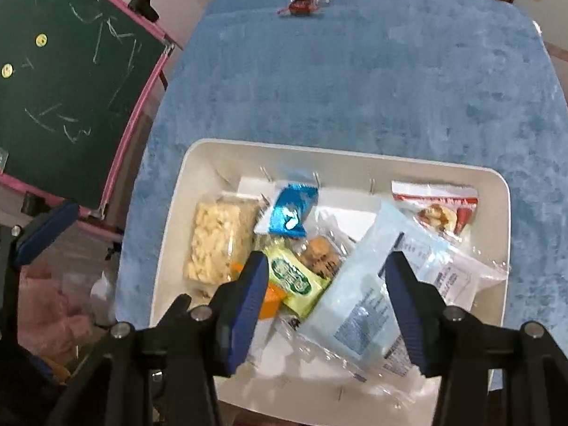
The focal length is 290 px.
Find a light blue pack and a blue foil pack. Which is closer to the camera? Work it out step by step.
Light blue pack: at (363, 301), depth ~ 22.7 cm
Blue foil pack: at (291, 212), depth ~ 28.5 cm
Compare the depths: 22.7 < 28.5
Closer: light blue pack
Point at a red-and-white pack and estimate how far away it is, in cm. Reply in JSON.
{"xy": [438, 205], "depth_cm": 25.0}
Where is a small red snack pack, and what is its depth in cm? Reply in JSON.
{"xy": [305, 1], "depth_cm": 42.9}
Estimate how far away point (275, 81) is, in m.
0.390
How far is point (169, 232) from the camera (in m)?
0.246
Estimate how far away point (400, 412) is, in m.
0.206
